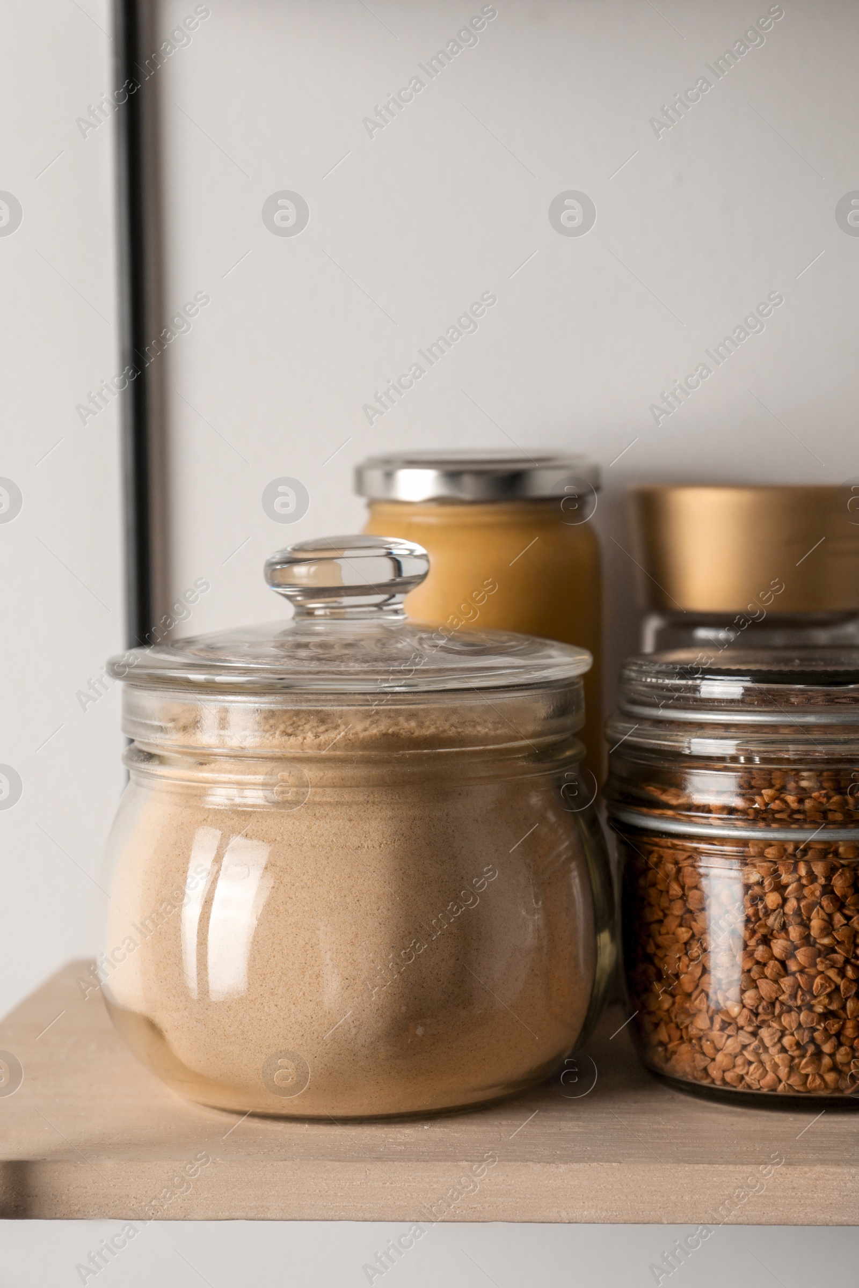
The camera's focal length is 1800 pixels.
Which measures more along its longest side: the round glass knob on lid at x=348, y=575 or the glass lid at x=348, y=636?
the glass lid
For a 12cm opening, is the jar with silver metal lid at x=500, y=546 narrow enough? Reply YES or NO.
YES
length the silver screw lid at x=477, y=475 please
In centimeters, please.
approx. 7.2cm
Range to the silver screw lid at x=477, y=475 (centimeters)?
approx. 52.8cm
